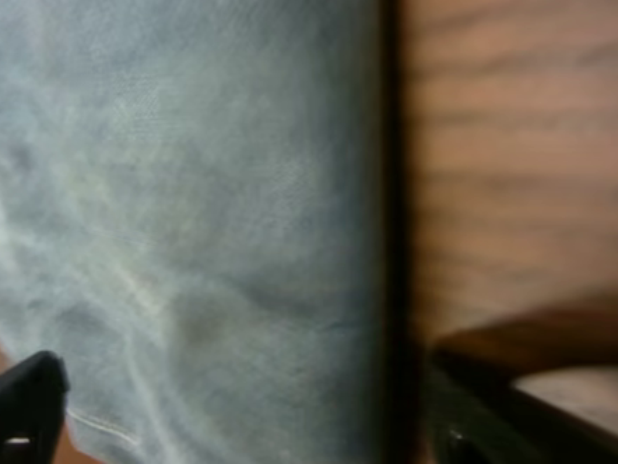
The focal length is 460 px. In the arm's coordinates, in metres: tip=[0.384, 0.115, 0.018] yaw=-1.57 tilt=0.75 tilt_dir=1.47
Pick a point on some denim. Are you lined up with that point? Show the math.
Denim: pixel (193, 266)
Where the gripper would land if lowered straight down: (281, 349)
Offset right in the picture ≈ -0.028 m
Offset up in the picture ≈ 0.012 m
Picture right, in the arm's axes = (cos(yaw), sin(yaw)) = (cos(-1.57), sin(-1.57)) = (0.001, -1.000)
Picture up, in the arm's axes = (-sin(yaw), cos(yaw)) = (1.000, 0.001)
Move = offset right × picture right + offset up × picture up = -0.028 × (0.001, -1.000) + 0.012 × (1.000, 0.001) = (0.012, 0.028) m
New position = tip + move = (0.384, 0.115) + (0.012, 0.028) = (0.396, 0.143) m
Length of the move = √(0.012² + 0.028²) = 0.030 m
Lined up (within 0.02 m)? 0.030 ≥ 0.02, so no
